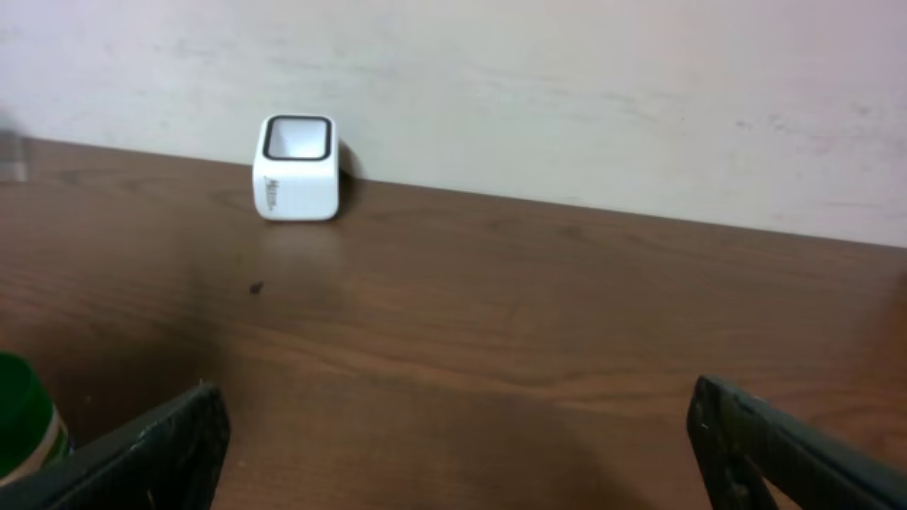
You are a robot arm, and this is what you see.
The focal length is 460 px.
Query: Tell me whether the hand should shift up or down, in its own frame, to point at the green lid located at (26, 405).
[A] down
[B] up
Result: [A] down
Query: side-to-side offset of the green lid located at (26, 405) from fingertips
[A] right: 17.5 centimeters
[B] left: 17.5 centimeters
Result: [B] left: 17.5 centimeters
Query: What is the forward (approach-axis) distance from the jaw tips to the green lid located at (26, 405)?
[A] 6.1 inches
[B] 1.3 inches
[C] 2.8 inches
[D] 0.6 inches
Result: [C] 2.8 inches
